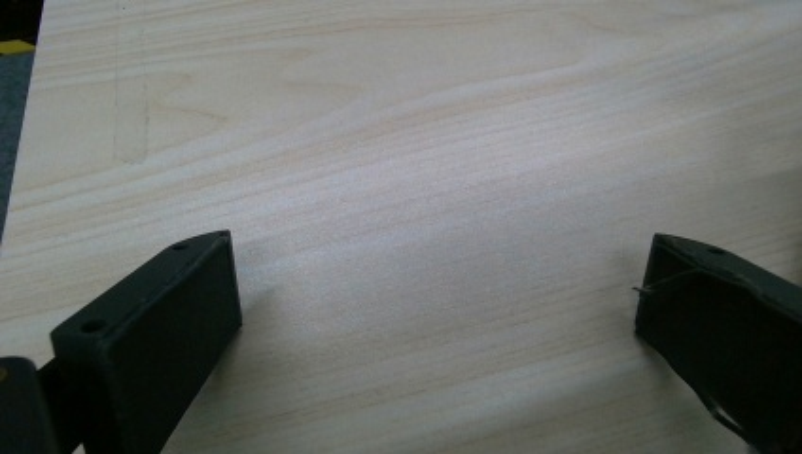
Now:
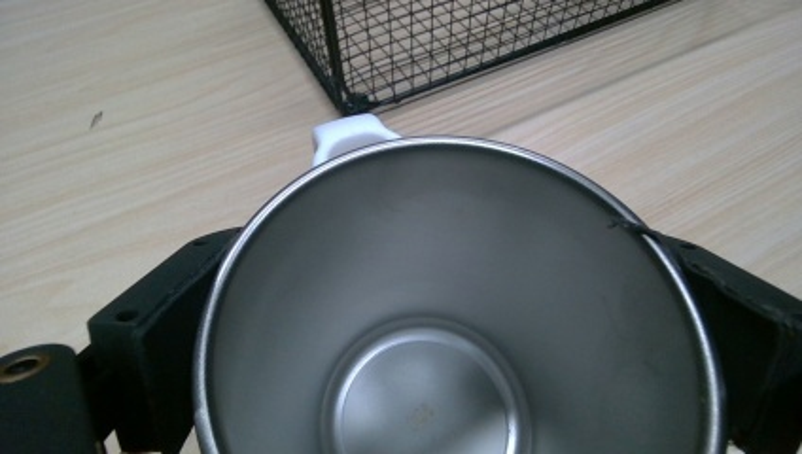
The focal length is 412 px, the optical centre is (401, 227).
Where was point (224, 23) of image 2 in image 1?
out of view
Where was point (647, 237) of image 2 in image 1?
on the gripper
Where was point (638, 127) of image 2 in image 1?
out of view
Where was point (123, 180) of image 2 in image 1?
out of view
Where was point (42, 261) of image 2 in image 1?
[259, 22]
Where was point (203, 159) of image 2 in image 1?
out of view
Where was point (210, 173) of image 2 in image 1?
out of view
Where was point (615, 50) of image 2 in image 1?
out of view
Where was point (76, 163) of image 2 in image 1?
out of view
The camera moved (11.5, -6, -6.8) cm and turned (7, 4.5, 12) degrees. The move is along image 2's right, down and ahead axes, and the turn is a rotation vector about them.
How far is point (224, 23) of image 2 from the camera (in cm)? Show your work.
Match in image 1: out of view, so can't triangulate
Depth ≈ 33.3 cm
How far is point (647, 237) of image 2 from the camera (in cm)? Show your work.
Match in image 1: it moves with the camera, so can't triangulate
Depth ≈ 7.4 cm
